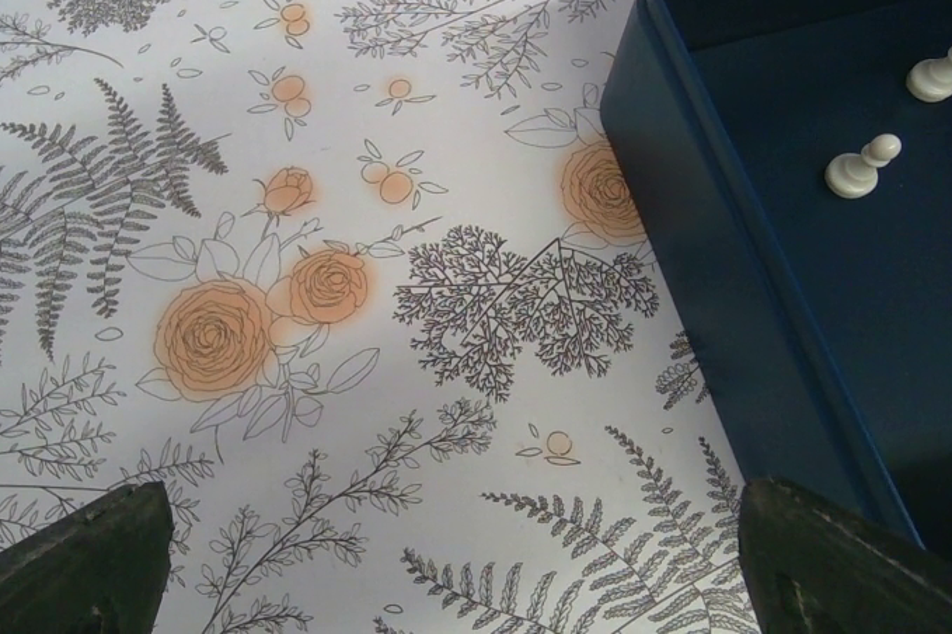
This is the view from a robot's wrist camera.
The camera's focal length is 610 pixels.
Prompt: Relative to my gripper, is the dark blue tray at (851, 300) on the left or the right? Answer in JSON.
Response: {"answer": "right"}

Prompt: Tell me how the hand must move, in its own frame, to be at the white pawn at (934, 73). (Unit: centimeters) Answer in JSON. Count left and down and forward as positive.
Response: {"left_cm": -17.0, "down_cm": -5.3, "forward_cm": 15.5}

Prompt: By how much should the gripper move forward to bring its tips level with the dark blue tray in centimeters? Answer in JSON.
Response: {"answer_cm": 10.5}

